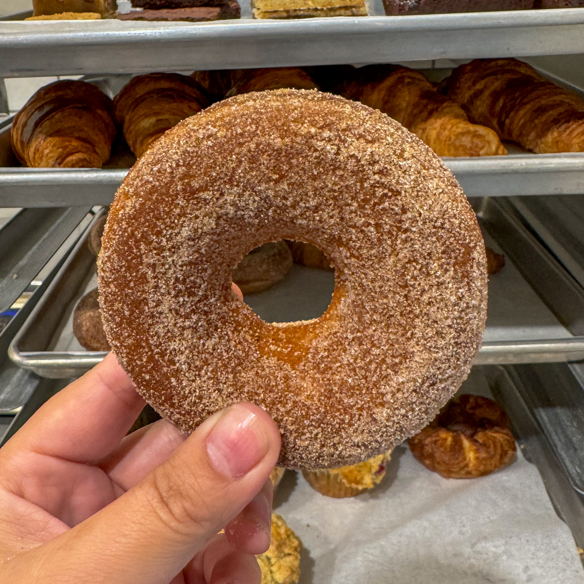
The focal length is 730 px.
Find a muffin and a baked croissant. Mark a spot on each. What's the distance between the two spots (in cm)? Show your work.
Muffin: at (349, 478), depth ≈ 53.4 cm
Baked croissant: at (421, 110), depth ≈ 49.0 cm
Offset in the image plane ≈ 26.3 cm
Depth offset = 53.4 - 49.0 = 4.4 cm
Straight-line distance = √(offset in the image plane² + depth offset²) = √(26.3² + 4.4²) = 26.7 cm
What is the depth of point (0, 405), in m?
0.525
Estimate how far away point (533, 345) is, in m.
0.488
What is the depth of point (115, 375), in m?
0.403
